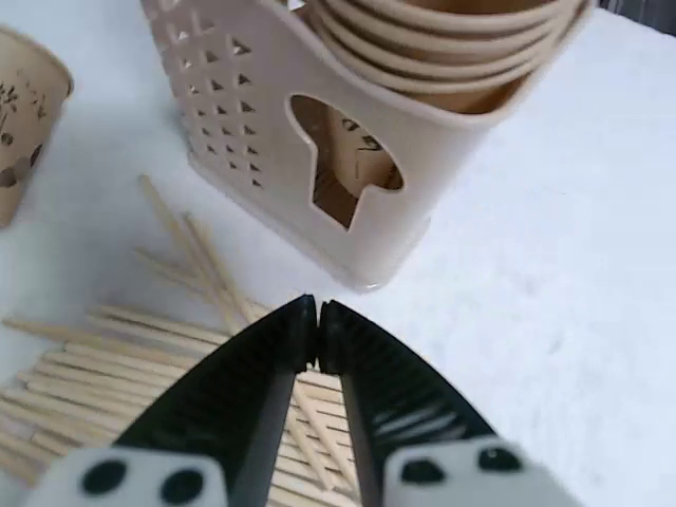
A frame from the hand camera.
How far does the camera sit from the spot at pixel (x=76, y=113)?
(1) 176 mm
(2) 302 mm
2
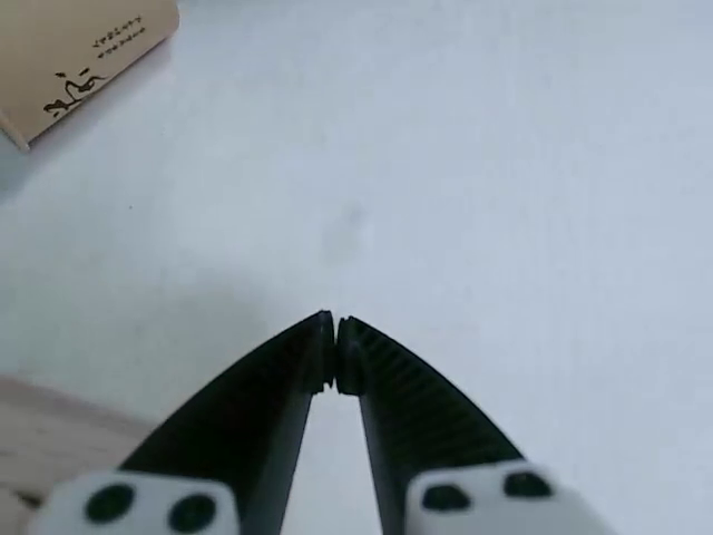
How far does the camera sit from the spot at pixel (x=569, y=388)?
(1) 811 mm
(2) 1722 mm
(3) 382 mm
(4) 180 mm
4
